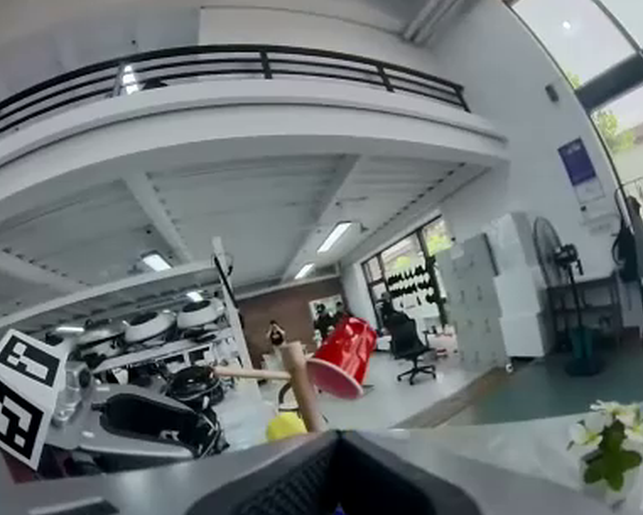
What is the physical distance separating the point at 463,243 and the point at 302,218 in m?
2.33

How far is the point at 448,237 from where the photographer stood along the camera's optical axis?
390.4cm

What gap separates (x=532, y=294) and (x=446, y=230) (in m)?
1.93

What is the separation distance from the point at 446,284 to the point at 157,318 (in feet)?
11.47

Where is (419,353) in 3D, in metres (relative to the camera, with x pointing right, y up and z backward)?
(1.511, -1.461, -3.533)

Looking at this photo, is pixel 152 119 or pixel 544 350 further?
pixel 544 350

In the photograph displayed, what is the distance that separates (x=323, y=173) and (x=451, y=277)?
2.24 metres

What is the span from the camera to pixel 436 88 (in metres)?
2.96

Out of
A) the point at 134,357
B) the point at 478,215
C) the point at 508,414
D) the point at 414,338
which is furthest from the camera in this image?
the point at 414,338

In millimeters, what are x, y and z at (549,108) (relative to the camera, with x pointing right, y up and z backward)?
(2475, 1831, -2108)

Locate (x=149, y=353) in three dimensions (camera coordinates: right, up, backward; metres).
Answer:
(-0.979, -0.497, -1.227)

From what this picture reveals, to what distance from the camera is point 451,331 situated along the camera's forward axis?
4.13 meters

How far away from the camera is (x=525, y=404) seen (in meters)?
1.43

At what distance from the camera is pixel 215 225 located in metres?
3.33

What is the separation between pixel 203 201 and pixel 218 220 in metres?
0.52

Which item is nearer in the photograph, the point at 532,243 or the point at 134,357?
the point at 134,357

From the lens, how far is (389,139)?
81.80 inches

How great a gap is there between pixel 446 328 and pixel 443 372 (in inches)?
48.75

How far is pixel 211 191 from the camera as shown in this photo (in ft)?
8.63

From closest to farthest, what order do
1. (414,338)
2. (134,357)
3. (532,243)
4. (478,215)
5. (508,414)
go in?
1. (134,357)
2. (508,414)
3. (532,243)
4. (478,215)
5. (414,338)

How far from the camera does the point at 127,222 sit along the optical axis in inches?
99.74

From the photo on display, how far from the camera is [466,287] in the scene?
121.71 inches

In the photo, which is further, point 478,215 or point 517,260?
point 478,215
